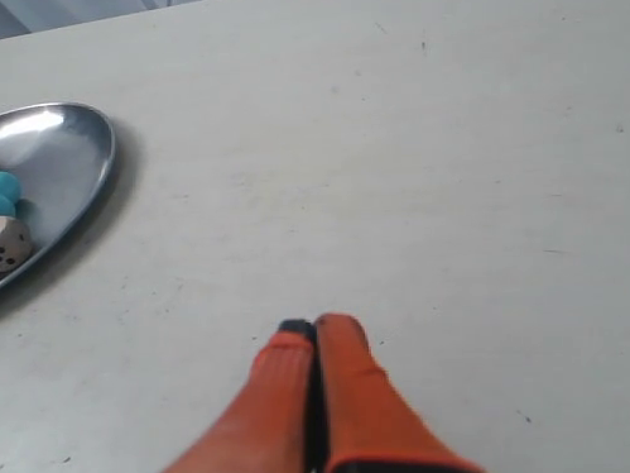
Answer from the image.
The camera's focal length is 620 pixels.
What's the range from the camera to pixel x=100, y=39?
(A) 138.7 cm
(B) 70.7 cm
B
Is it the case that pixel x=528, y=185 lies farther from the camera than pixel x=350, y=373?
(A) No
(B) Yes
B
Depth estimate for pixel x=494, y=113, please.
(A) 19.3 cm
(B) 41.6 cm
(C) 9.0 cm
B
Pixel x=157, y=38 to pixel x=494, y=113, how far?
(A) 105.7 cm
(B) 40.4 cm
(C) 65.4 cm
B
